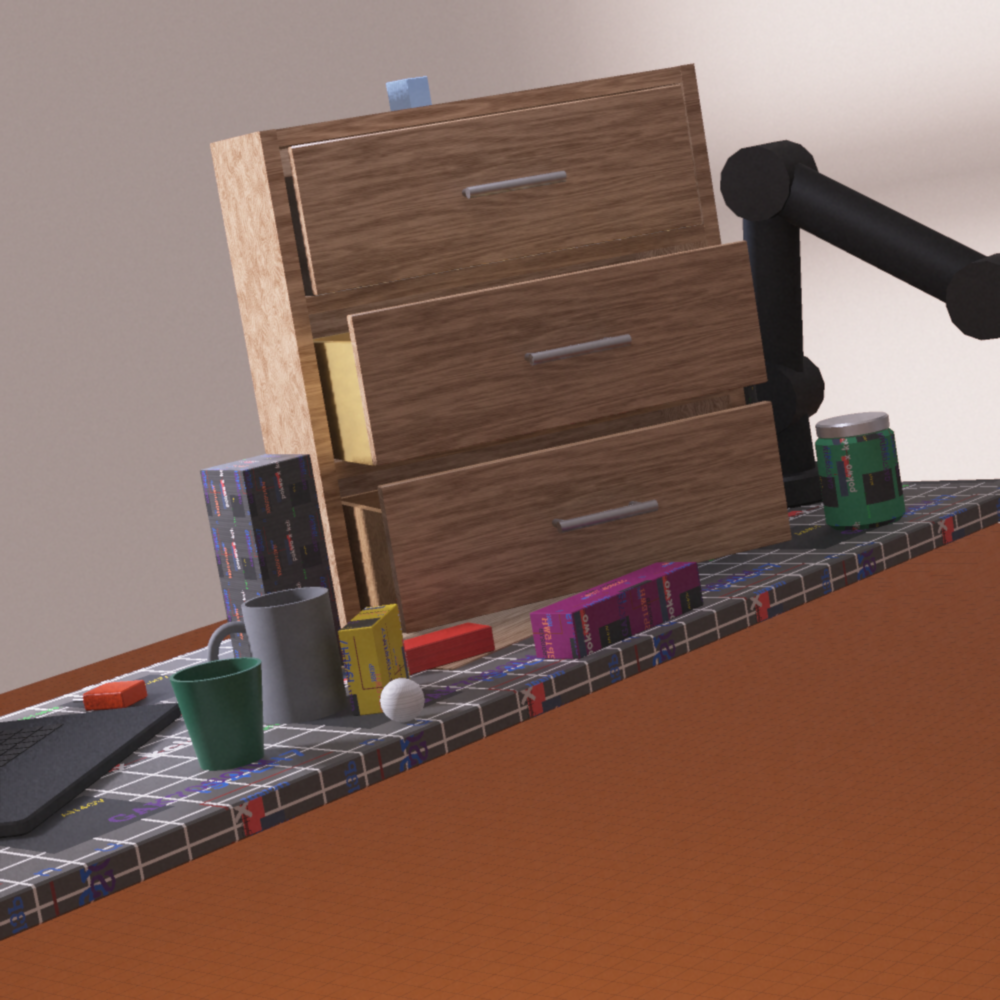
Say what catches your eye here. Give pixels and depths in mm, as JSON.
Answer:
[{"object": "jar", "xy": [859, 471], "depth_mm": 2418}, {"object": "box", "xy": [372, 656], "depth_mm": 1962}]

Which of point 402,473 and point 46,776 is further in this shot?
point 402,473

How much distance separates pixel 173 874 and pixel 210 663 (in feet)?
10.187

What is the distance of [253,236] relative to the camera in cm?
228.4

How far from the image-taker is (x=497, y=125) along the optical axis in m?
2.279

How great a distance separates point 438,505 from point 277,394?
233mm

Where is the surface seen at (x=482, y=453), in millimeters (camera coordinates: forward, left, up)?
(2488, 18, 49)

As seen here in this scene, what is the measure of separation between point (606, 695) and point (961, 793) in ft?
4.676

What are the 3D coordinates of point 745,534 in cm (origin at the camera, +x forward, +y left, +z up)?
(231.5, -23.9, -3.4)

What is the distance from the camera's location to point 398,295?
2.265 meters

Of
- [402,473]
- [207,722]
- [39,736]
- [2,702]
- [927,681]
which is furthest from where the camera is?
[2,702]

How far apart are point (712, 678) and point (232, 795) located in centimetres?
413.2

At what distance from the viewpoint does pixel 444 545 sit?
7.199 ft

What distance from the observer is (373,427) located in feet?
7.089

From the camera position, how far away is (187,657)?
235.2 cm

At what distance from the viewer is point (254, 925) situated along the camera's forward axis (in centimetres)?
448.4

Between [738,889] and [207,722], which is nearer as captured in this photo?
[207,722]

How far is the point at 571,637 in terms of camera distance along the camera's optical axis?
2048 millimetres
